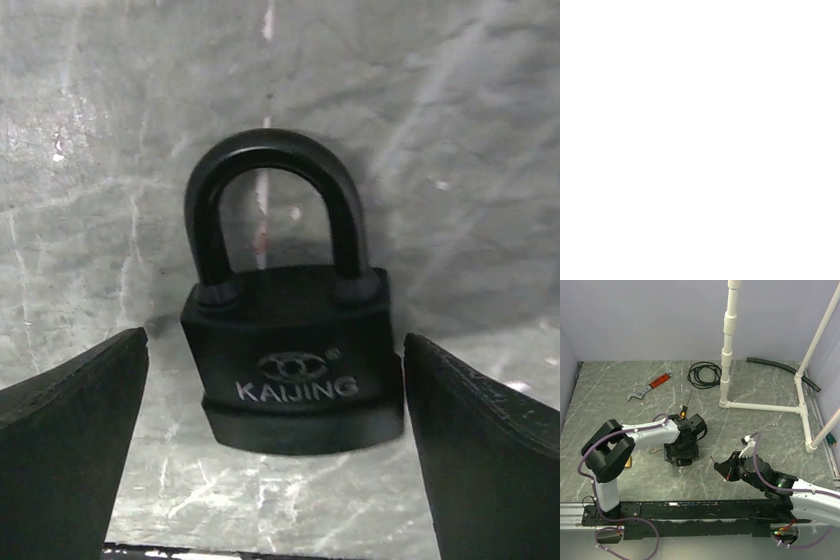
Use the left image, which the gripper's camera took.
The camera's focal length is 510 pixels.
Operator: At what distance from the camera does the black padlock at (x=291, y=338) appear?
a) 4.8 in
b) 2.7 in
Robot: a
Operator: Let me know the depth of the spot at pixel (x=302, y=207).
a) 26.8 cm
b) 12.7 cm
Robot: b
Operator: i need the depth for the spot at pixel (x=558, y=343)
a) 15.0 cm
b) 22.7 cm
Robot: a
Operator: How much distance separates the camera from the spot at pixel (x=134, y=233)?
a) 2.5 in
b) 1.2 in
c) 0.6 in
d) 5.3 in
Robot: d
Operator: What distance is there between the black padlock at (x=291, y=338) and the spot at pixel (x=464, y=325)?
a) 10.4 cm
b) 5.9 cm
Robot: b
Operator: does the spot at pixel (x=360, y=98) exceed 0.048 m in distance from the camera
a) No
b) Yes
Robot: b
